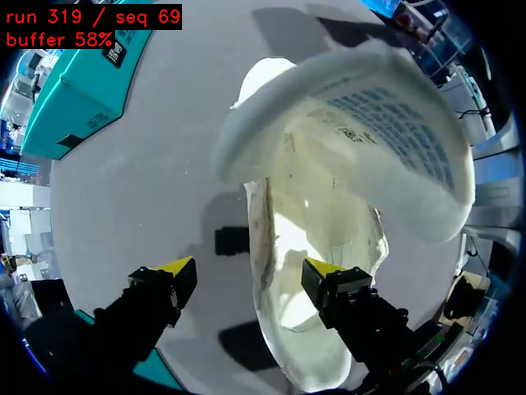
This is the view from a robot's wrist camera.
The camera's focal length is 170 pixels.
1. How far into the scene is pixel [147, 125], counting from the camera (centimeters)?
19.1
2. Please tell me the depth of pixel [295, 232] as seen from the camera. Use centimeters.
16.3
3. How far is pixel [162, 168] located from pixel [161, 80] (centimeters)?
15.3
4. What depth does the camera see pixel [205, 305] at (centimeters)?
17.6
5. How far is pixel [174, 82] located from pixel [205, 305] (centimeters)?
30.6
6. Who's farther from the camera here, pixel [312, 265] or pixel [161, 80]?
pixel [161, 80]
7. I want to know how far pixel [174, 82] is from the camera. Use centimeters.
19.3
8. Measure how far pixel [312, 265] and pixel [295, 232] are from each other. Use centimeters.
7.2
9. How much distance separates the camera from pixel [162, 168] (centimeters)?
18.6
